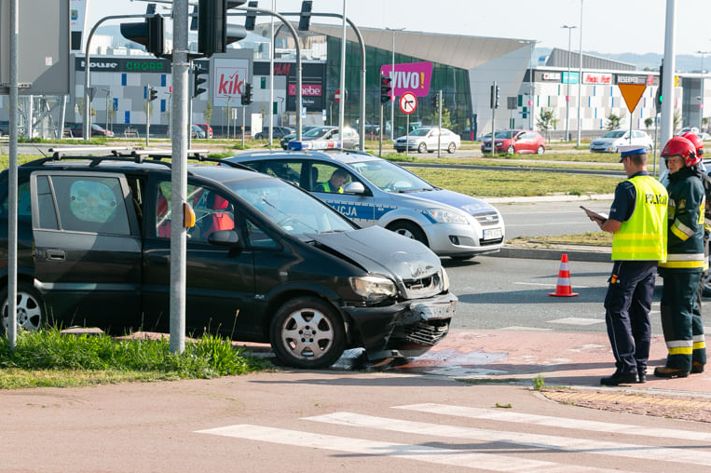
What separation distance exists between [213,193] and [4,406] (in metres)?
2.98

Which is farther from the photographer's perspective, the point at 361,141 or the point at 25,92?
the point at 361,141

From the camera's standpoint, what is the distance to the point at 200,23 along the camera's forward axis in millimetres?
8874

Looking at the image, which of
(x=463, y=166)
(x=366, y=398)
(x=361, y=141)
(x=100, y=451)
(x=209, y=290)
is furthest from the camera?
(x=463, y=166)

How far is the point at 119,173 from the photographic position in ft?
33.7

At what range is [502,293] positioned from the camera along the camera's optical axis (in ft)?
47.8

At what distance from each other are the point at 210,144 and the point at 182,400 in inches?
2218

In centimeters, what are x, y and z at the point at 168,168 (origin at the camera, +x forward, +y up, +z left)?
(1028, 59, 165)

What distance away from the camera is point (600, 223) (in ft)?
29.4

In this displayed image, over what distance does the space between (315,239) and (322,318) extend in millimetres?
697

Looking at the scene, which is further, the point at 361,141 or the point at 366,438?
the point at 361,141

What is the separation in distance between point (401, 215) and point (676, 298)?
26.3ft

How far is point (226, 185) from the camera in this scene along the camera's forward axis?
10055mm

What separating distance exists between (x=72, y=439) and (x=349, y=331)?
123 inches

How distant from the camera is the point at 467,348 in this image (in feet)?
34.9

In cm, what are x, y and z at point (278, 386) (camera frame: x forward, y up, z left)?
(858, -111, 57)

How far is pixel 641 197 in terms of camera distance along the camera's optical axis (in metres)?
8.83

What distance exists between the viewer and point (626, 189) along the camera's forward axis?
346 inches

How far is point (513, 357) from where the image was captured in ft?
33.4

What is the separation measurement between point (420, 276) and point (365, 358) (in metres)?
0.93

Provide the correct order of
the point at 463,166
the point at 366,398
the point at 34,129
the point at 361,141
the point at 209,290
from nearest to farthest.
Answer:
the point at 366,398 < the point at 209,290 < the point at 361,141 < the point at 463,166 < the point at 34,129

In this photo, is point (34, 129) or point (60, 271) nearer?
point (60, 271)

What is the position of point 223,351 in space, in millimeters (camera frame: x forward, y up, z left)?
(9156, -903, 1039)
